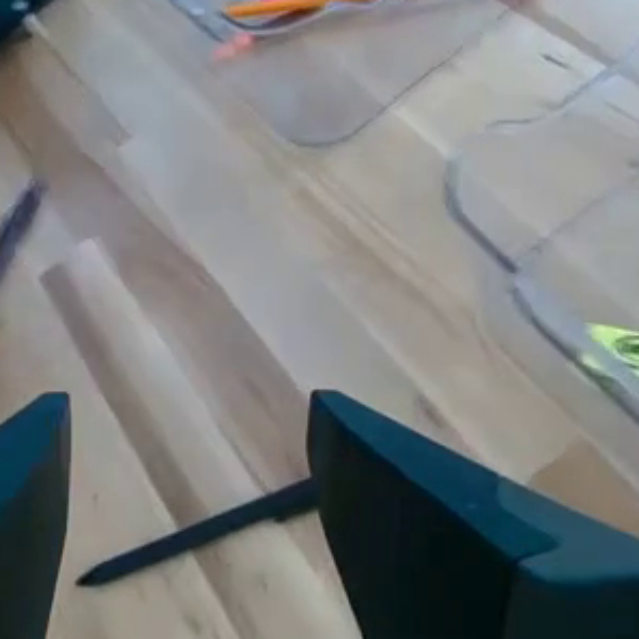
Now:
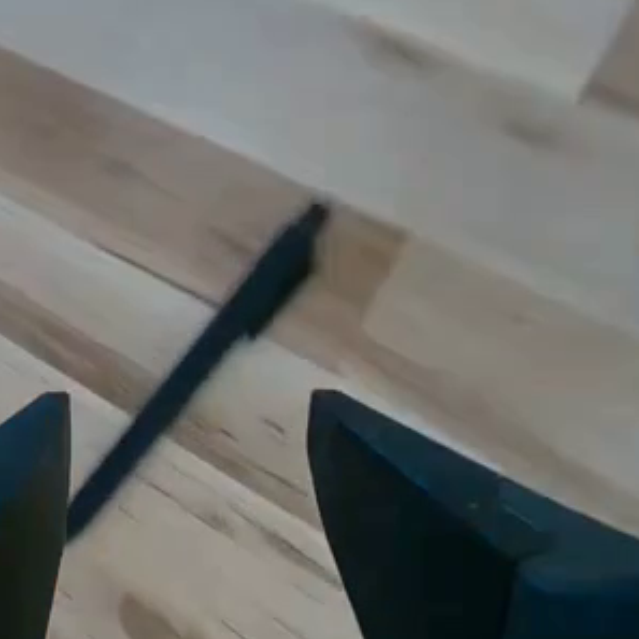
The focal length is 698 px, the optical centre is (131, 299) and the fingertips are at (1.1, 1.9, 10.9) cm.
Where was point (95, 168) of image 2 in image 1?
[241, 383]
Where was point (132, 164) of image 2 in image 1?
[264, 395]
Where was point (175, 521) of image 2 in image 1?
[166, 609]
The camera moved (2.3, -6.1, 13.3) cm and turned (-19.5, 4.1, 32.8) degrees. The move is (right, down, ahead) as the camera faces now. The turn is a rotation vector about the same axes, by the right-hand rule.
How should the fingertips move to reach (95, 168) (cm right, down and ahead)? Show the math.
Same point in image 1: (241, 383)
Lens distortion: small
Corrected for the turn = (241, 383) rotated by (19.5, -4.1, -32.8) degrees = (156, 94)
Disparity in y = 94 - 168 = -74 px
Pixels from centre = 94 - 299 = -205 px
Depth = (focal length * move down - pixels from centre * move ahead) / disparity = (698 * (-6.1) - (-205) * 13.3) / (-74) = (-4257.8 - (-2726.5)) / (-74) = -1531.3 / (-74) = 20.7 cm
Right of the camera = (x - centre x) * depth / focal length = (95 - 131) * 20.7 / 698 = -1.1 cm
Down from the camera = (y - centre y) * depth / focal length = (168 - 299) * 20.7 / 698 = -3.9 cm
From the fingertips = (right, down, depth) - fingertips = (-1.1, -3.9, 20.7) - (1.1, 1.9, 10.9) = (-2.2, -5.8, 9.8) cm
Between the fingers? no
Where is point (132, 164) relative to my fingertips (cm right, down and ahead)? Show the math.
Same point in image 1: (264, 395)
Lens distortion: small
Corrected for the turn = (264, 395) rotated by (19.5, -4.1, -32.8) degrees = (182, 92)
Disparity in y = 92 - 164 = -72 px
Pixels from centre = 92 - 299 = -207 px
Depth = (focal length * move down - pixels from centre * move ahead) / disparity = (698 * (-6.1) - (-207) * 13.3) / (-72) = (-4257.8 - (-2753.1)) / (-72) = -1504.7 / (-72) = 20.9 cm
Right of the camera = (x - centre x) * depth / focal length = (132 - 131) * 20.9 / 698 = 0.0 cm
Down from the camera = (y - centre y) * depth / focal length = (164 - 299) * 20.9 / 698 = -4.0 cm
From the fingertips = (right, down, depth) - fingertips = (0.0, -4.0, 20.9) - (1.1, 1.9, 10.9) = (-1.1, -5.9, 10.0) cm
Between the fingers? no
